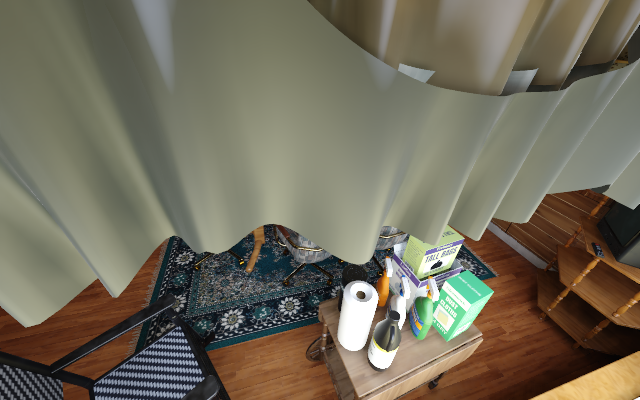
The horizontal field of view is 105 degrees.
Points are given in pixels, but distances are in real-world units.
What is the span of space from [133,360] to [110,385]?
12.2cm

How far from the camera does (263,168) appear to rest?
0.204 metres

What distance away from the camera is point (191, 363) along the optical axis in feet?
4.277

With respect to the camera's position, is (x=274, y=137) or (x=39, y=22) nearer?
(x=39, y=22)

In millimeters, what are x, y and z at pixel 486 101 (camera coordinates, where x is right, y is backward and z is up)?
(130, -191, 77)

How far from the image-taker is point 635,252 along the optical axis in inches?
59.67

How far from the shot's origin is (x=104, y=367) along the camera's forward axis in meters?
1.638

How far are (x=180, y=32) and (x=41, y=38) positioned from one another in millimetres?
65

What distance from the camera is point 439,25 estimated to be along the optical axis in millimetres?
193

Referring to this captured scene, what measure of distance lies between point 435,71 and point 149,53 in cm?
21.1

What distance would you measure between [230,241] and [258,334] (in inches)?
77.13

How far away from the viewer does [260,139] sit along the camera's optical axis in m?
0.185

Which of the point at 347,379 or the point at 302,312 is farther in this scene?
the point at 302,312

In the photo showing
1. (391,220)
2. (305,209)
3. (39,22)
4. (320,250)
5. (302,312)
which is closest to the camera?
(39,22)

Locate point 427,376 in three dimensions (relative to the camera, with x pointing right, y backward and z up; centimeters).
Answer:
(50.7, -115.5, -83.3)

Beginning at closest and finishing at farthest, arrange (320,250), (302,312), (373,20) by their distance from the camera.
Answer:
1. (373,20)
2. (320,250)
3. (302,312)

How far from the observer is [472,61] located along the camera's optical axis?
0.667ft

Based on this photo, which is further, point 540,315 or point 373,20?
point 540,315

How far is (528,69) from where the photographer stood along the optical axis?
23.7 cm

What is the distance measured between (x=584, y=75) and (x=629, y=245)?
2.121 m

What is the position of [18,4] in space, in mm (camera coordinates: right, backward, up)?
(-132, -107, 86)

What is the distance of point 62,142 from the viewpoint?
5.38 inches

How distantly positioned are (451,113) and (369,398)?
116.7cm
